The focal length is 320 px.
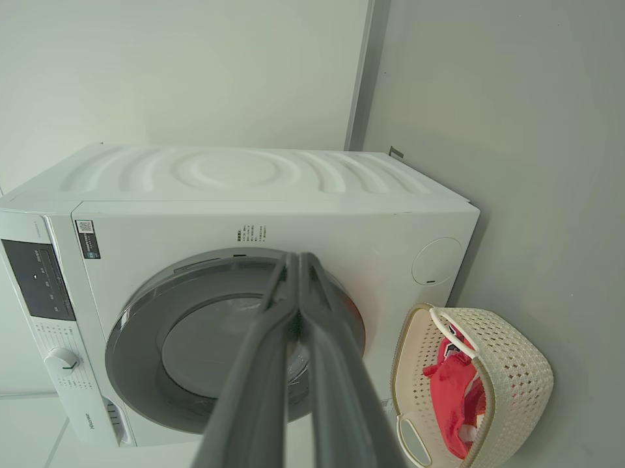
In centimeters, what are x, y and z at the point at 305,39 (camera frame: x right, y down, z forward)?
(-1.8, -51.5, 83.9)

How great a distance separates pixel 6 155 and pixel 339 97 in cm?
92.1

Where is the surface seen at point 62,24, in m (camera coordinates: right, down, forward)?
(-0.582, -0.492, 0.677)

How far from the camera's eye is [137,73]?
76.3cm

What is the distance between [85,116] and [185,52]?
30.8 cm

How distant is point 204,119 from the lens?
86.1 centimetres

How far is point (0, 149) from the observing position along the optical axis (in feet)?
2.480

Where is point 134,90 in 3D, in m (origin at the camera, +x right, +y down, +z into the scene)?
(-0.455, -0.370, 0.779)

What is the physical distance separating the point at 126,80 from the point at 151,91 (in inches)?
2.46

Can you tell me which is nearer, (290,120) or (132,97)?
(132,97)

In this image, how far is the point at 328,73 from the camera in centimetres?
89.2

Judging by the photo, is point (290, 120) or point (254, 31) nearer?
point (254, 31)

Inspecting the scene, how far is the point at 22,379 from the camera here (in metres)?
1.073

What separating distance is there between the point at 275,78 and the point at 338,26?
0.212m

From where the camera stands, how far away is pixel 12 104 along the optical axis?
28.23 inches

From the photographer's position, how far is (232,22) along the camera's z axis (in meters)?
0.777

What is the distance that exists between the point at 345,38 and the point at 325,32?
0.058 m

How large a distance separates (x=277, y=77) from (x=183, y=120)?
28.3 centimetres

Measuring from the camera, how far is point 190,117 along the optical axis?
2.787ft

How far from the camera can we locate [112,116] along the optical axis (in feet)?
2.595
